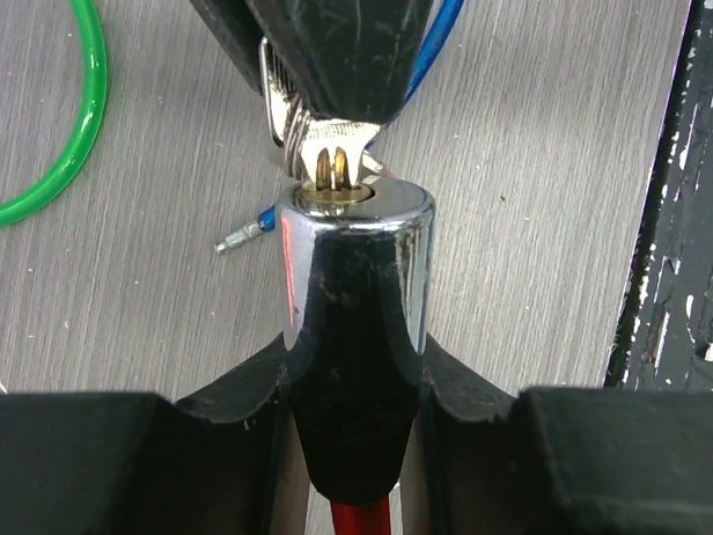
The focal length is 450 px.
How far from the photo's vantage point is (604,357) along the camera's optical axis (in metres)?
0.283

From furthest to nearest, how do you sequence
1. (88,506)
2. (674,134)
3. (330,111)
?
(674,134), (330,111), (88,506)

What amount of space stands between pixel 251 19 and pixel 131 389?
285mm

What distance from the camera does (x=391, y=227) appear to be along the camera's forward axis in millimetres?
62

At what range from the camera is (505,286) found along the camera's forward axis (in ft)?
0.931

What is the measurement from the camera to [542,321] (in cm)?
28.4

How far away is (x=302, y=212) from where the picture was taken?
6.5 cm

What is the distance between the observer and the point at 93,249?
11.48 inches

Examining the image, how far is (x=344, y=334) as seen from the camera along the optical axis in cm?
7.2

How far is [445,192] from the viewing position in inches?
11.18

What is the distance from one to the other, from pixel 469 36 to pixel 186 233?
0.217 metres

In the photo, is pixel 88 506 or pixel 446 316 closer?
pixel 88 506

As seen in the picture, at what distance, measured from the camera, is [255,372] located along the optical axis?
92 millimetres

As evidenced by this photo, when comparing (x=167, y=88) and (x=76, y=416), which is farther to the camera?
(x=167, y=88)

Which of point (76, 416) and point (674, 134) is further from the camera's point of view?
point (674, 134)

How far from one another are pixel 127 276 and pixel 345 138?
268 mm

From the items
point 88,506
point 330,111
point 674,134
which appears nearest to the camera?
point 88,506

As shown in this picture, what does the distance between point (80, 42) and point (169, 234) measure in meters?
0.135

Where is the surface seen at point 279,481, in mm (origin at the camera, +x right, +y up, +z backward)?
(-12, -33, -71)

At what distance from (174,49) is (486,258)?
0.238m

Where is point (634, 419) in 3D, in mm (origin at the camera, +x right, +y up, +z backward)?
(21, -12, -34)

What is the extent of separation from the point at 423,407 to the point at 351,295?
1.11 inches

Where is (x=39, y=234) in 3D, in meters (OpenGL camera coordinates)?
(-0.204, 0.021, -0.293)
